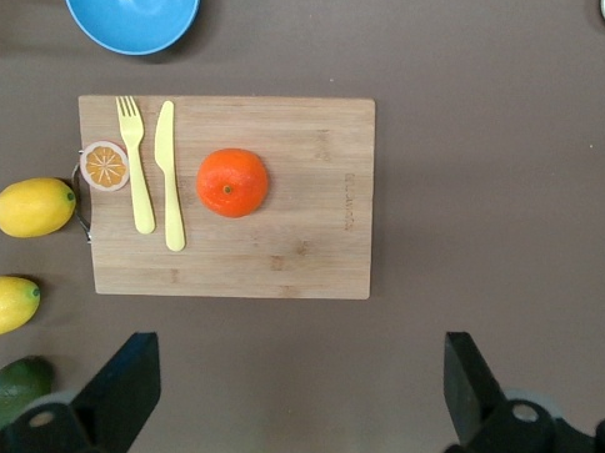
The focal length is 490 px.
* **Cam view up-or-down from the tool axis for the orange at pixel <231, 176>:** up
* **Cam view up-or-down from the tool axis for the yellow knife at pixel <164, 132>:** up
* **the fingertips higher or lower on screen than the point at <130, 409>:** higher
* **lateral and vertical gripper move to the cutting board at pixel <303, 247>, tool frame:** 1.1 inches to the left; 3.0 inches down
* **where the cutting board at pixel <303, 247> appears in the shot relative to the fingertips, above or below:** above
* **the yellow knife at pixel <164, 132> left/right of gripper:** left
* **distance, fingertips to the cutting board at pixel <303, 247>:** 16.1 inches
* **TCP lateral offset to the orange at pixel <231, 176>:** 3.7 inches to the left
